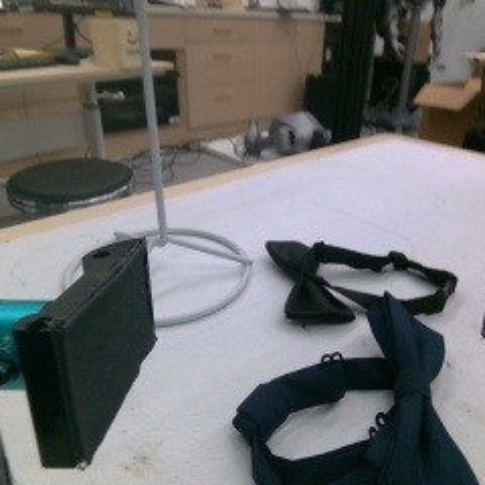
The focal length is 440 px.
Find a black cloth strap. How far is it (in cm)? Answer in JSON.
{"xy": [409, 453], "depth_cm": 17.6}
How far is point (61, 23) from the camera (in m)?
2.207
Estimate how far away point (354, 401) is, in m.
0.230
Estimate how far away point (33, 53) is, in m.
1.497
